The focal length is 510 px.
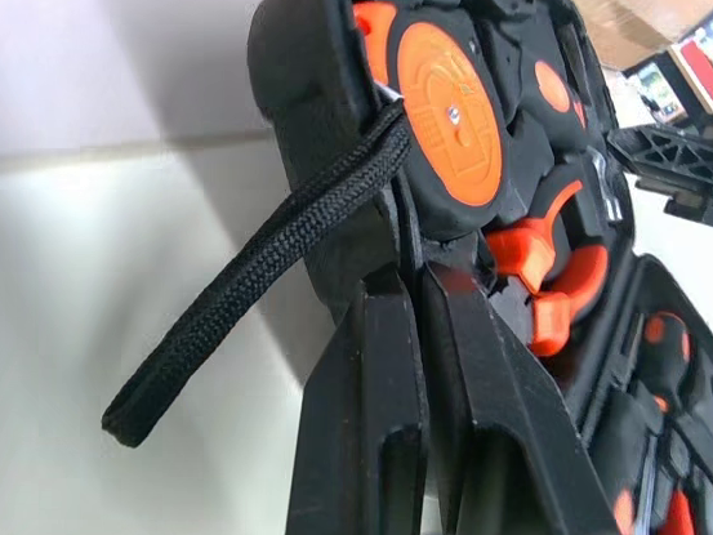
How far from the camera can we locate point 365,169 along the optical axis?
8.7cm

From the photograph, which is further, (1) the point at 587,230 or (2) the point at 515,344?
(1) the point at 587,230

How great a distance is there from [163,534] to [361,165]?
78 mm

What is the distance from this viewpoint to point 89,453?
0.320ft

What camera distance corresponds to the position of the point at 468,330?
7.1 centimetres

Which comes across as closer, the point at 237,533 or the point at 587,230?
the point at 237,533

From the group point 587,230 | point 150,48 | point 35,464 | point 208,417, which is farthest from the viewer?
point 587,230

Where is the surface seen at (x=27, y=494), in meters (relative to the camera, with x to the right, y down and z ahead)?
(-0.056, 0.039, 0.090)

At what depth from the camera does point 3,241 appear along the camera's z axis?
0.338 ft

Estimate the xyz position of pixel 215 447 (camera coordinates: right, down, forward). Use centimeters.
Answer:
(-3.0, 3.8, 11.1)

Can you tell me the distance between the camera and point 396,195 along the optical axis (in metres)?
0.097

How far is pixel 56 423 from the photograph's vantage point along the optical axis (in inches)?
3.79

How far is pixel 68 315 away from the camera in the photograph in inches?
4.12

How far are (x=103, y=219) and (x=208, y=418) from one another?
0.167 feet

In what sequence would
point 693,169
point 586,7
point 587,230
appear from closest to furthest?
point 587,230
point 693,169
point 586,7

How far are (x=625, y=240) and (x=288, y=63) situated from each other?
18.2 centimetres

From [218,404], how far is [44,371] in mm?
35

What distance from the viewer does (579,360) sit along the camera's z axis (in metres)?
0.170

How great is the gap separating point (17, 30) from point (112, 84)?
2.3 cm

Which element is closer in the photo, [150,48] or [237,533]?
[237,533]

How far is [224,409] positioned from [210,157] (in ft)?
0.230

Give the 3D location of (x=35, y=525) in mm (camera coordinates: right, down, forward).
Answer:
(-54, 44, 89)

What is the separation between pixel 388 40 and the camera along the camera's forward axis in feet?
0.362
